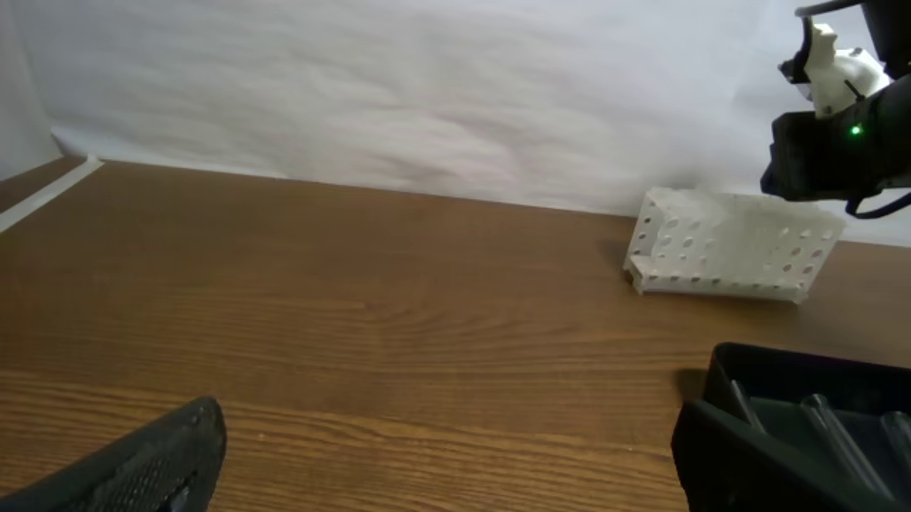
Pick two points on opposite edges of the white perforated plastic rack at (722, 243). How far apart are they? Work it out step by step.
Physical size: about 10.1 cm
Edge pixels: (730, 294), (737, 195)
Apparent size = sqrt((737 - 730)^2 + (294 - 195)^2) = 99 px
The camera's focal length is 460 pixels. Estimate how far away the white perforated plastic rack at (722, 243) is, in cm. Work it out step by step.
Depth = focal length * physical size / apparent size = 460 * 10.1 / 99 = 46.9 cm
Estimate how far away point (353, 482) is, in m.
0.265
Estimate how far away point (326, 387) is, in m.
0.324
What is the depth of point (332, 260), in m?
0.465
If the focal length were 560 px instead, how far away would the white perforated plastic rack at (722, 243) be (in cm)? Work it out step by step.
Depth = focal length * physical size / apparent size = 560 * 10.1 / 99 = 57.1 cm
